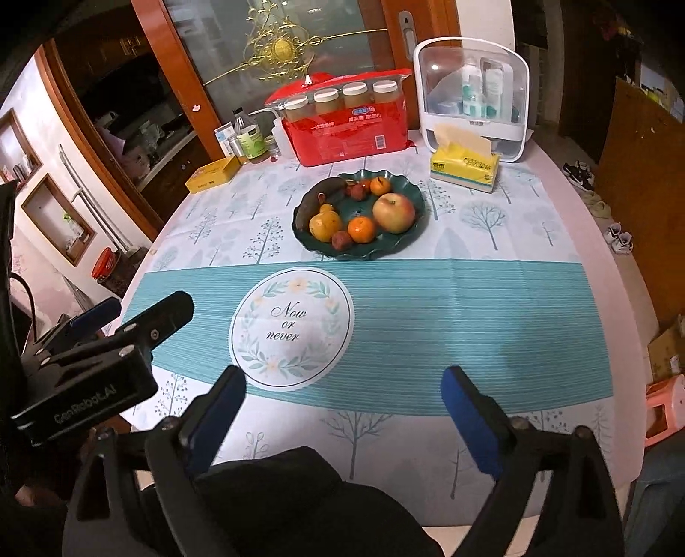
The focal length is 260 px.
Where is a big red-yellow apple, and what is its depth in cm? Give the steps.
Pixel: (393, 211)
Opposite edges: (379, 197), (409, 227)
Apparent size = √((409 - 379)² + (227 - 197)²) = 42 px
True size ≈ 6.6 cm
Distance from the camera = focal length × true size / apparent size = 260 × 6.6 / 42 = 40.9 cm
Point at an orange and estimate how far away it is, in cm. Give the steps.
Pixel: (362, 229)
Opposite edges: (347, 229), (375, 229)
Apparent size = 375 - 347 = 28 px
True size ≈ 4.4 cm
Distance from the camera = focal length × true size / apparent size = 260 × 4.4 / 28 = 40.9 cm
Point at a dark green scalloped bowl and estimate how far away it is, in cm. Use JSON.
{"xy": [386, 242], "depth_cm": 41.1}
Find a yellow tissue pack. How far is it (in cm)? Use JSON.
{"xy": [465, 161], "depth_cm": 42.4}
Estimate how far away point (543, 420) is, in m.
0.222
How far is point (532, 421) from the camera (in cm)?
22.8
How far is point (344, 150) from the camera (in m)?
0.579
